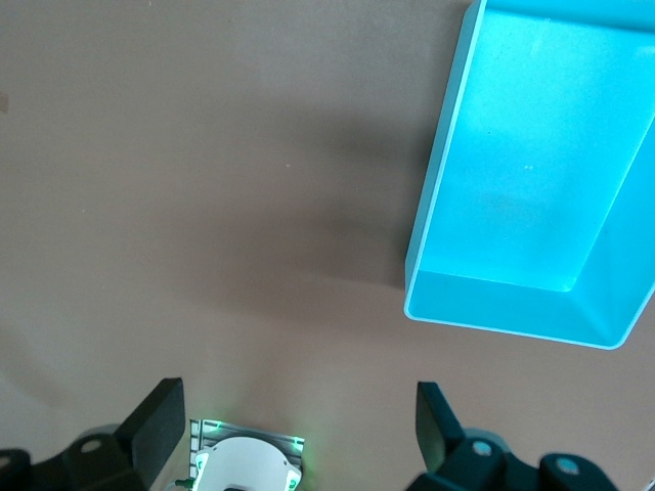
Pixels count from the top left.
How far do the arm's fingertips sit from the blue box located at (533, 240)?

418 mm

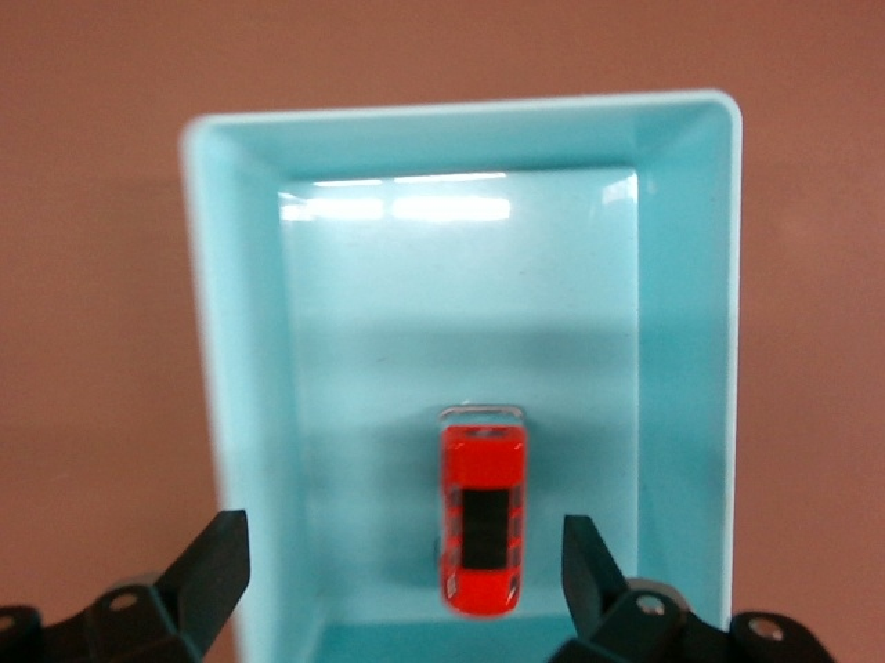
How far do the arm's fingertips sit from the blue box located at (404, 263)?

199 mm

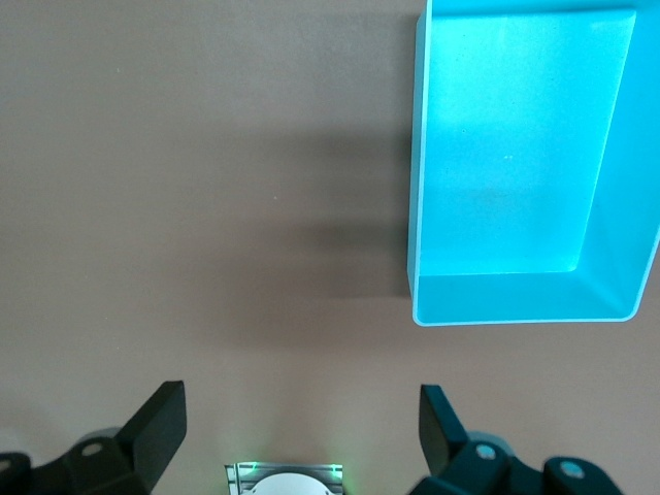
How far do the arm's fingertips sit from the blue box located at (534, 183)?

417 mm

